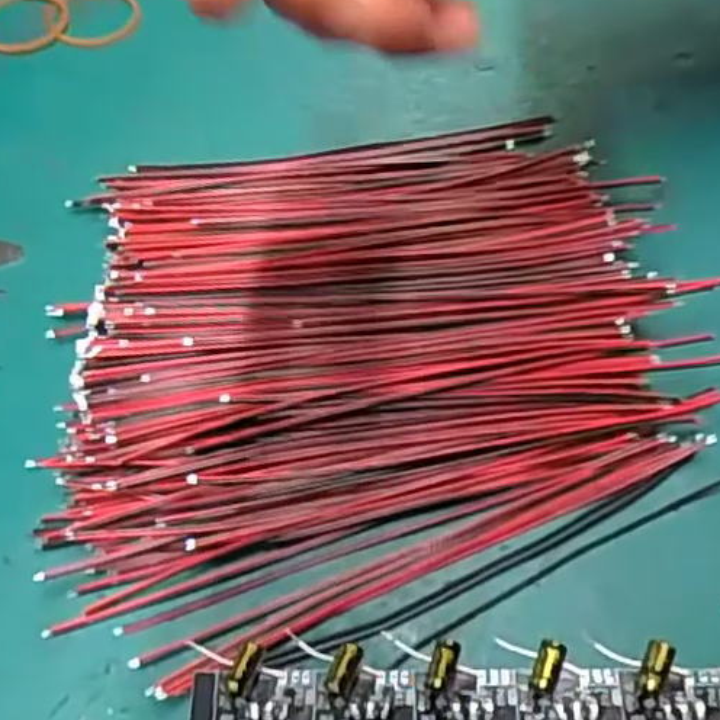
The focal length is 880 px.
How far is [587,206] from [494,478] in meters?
0.085

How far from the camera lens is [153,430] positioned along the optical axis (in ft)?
0.685

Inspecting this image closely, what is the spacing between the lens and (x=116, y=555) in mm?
199

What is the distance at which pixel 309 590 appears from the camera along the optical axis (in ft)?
0.653

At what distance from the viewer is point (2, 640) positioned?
19.2 cm

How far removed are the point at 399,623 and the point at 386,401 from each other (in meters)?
0.052

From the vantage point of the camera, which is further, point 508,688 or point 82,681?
point 82,681

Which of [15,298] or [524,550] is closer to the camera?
[524,550]

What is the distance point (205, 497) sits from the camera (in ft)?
0.672

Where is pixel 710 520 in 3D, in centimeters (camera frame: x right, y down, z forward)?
(8.1, 3.7, 20.7)

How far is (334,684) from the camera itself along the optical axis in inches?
5.37

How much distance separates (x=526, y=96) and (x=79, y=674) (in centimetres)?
21.3

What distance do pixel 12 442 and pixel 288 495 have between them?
0.072 metres

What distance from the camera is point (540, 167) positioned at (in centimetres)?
25.5

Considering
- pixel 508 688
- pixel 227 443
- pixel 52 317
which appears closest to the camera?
pixel 508 688

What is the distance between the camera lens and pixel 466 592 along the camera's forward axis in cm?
19.9

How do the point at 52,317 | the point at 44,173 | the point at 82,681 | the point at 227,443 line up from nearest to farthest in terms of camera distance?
the point at 82,681 < the point at 227,443 < the point at 52,317 < the point at 44,173

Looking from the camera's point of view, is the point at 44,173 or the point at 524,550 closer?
the point at 524,550

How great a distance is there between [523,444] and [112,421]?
98 mm

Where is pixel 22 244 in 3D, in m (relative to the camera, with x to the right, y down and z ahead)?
(-0.098, -0.033, 0.252)

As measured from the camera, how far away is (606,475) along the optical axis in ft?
0.693

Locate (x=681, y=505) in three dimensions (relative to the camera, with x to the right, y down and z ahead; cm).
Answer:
(7.5, 3.4, 20.9)

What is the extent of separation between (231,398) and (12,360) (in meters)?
0.066
